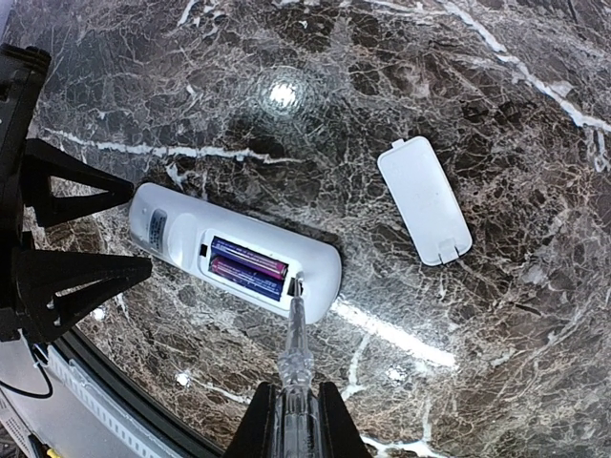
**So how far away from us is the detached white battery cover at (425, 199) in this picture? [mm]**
147 mm

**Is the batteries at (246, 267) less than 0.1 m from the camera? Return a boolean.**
false

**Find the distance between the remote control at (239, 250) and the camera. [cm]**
17.0 cm

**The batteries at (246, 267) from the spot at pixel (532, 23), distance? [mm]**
200 mm

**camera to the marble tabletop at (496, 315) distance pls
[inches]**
5.7 in

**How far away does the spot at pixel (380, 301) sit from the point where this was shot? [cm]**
16.7 cm

